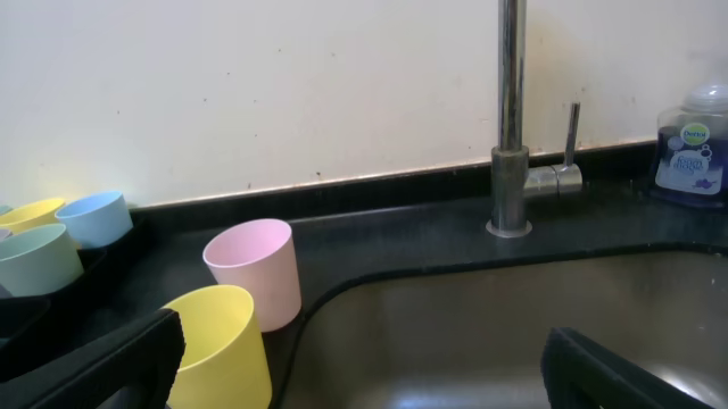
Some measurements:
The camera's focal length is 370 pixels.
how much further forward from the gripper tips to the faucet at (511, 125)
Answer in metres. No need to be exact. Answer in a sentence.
The axial distance from the jaws to the faucet at (511, 125) is 0.28 m.
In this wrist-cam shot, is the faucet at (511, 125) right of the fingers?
Yes
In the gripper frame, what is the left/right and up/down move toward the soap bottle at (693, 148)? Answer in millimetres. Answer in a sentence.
Aligning the claw with the soap bottle at (693, 148) in the gripper's frame takes 331 mm to the right and 48 mm down.
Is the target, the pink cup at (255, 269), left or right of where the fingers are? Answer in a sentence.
The pink cup at (255, 269) is positioned to the gripper's left.
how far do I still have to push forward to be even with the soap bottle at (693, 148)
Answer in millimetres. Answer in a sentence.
Along the gripper's pointing direction, the soap bottle at (693, 148) lies ahead of the fingertips by 297 mm.
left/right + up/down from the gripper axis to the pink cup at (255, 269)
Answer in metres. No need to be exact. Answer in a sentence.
To line the gripper up with the pink cup at (255, 269) in its own frame, it should move 0.09 m to the left and 0.11 m down.
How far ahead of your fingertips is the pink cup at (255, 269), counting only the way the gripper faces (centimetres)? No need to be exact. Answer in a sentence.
Only counting the approach direction, the pink cup at (255, 269) is forward of the fingertip plane by 17 cm.
